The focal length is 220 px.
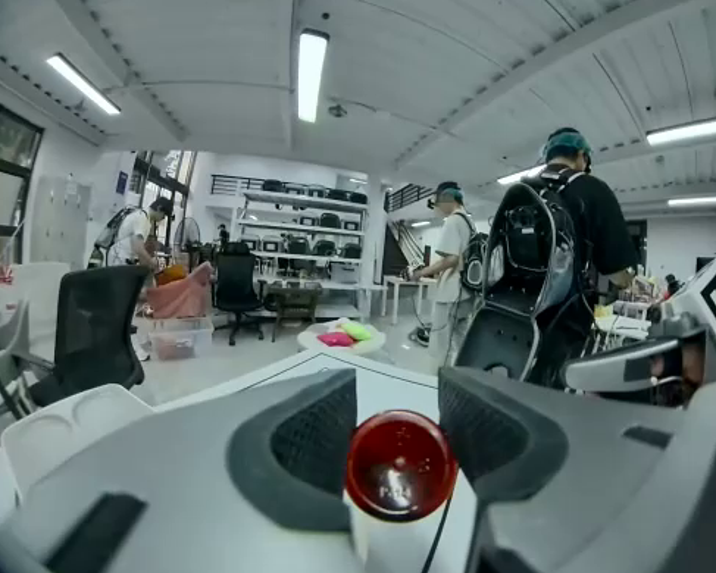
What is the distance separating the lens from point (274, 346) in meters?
2.44

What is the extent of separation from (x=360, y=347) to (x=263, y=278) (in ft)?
5.03

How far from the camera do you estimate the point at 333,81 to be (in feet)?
5.79

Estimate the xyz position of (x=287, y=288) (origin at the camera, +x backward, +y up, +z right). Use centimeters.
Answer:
(-271.7, -3.4, -86.5)

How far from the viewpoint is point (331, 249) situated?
10.776ft

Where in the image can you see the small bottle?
(399, 463)

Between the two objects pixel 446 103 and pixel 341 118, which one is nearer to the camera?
pixel 446 103

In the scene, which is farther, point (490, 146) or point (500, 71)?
point (490, 146)

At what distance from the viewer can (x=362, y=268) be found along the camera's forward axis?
3.54m

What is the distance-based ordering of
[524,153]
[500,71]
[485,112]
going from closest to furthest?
[500,71] → [485,112] → [524,153]

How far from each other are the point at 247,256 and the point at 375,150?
2.57 metres

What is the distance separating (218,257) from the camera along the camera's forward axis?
2509 mm

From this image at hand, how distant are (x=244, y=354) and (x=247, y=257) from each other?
121.1 cm

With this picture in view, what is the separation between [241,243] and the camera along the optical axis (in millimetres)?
2719

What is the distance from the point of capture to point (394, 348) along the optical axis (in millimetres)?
2614

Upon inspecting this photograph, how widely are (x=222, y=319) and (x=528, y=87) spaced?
4.33 meters

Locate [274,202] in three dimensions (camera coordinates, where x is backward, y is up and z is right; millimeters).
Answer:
(-3200, 1261, -1311)

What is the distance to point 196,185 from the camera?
460.8 cm
